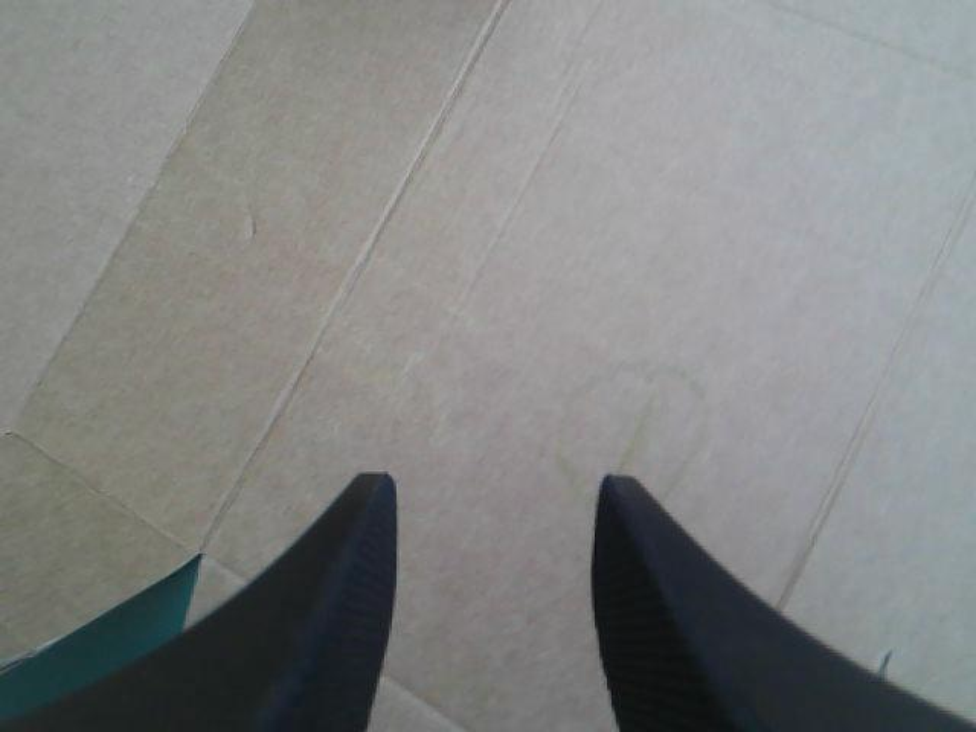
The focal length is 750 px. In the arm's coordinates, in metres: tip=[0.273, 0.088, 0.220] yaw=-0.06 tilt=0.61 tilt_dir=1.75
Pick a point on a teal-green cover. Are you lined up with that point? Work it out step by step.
Teal-green cover: pixel (138, 626)
Where the gripper would land if lowered vertically: (554, 515)
Offset right in the picture ≈ -0.148 m
Offset up in the picture ≈ -0.040 m
Picture right, in the arm's axes = (cos(yaw), sin(yaw)) = (cos(-0.06), sin(-0.06)) = (0.998, -0.060)
Picture up, in the arm's axes = (-sin(yaw), cos(yaw)) = (0.060, 0.998)
Move = offset right * picture right + offset up * picture up = -0.148 * (0.998, -0.060) + (-0.040) * (0.060, 0.998) = (-0.150, -0.031) m
Target = tip + move = (0.273, 0.088) + (-0.150, -0.031) = (0.123, 0.057) m
Length of the move = sqrt((-0.150)^2 + (-0.031)^2) = 0.153 m
Lined up (within 0.02 m)? 0.153 >= 0.02, so no
